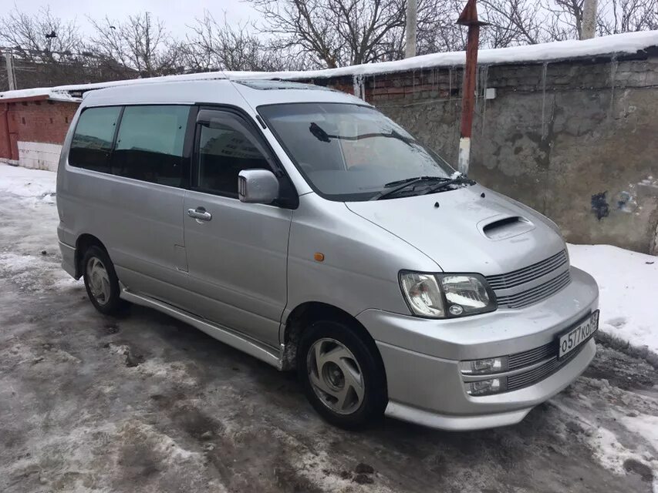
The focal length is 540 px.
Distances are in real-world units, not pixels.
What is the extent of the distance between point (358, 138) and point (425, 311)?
1.61 m

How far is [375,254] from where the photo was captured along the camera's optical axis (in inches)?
111

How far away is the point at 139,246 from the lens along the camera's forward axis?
14.3 feet

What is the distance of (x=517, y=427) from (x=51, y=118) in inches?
656

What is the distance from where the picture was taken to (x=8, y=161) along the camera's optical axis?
18570 mm

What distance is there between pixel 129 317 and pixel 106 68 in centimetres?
2457

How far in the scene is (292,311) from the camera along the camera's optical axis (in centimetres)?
329

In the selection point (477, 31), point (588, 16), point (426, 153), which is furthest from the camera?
point (588, 16)

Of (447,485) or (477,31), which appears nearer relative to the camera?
(447,485)

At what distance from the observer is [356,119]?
4.02 meters

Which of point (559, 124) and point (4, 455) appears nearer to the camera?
point (4, 455)

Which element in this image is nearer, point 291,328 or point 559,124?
point 291,328

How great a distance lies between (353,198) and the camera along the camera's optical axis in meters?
3.20

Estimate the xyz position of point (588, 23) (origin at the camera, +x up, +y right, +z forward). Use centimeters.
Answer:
(401, 466, 973)

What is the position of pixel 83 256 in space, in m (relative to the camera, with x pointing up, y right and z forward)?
(-0.09, -2.34, 5.17)

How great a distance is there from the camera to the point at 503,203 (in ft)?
11.7

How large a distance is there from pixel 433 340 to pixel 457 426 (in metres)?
0.48

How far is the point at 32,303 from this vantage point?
5.49 meters

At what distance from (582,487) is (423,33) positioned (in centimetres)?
2179

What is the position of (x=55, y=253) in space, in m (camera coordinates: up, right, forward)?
(-0.09, -3.80, 7.53)

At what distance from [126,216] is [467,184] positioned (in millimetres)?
2706

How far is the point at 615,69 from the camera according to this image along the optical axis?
5.88m

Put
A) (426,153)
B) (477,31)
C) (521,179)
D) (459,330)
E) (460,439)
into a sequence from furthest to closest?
1. (521,179)
2. (477,31)
3. (426,153)
4. (460,439)
5. (459,330)
